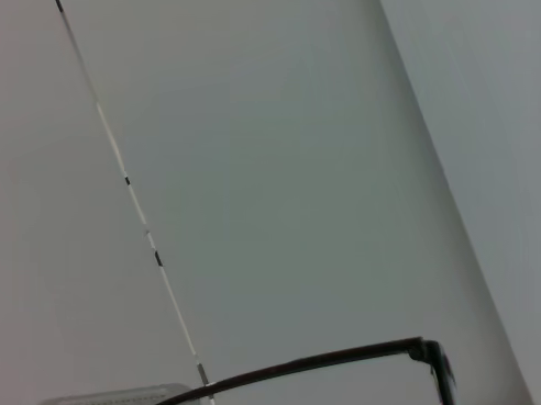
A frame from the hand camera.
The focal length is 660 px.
1. What's the distance to pixel (83, 310) from the camera position? Report lengths in centimetres.
Pixel (83, 310) sits about 72.1cm away.
2. How far off is pixel (442, 21) from whoever took this picture? Report lengths in centimetres.
I'd say 74.6cm.
3. Measure the straight-line distance from pixel (83, 310) to pixel (456, 194). Report lengths in centimetres.
They're about 47.1cm apart.
4. Looking at this photo, what's the depth of pixel (194, 40)? Report lengths in centimetres.
Around 75.9cm.
5. Compute the depth of pixel (456, 194) in camera coordinates. Report lengths in centimetres.
Depth: 84.3cm.
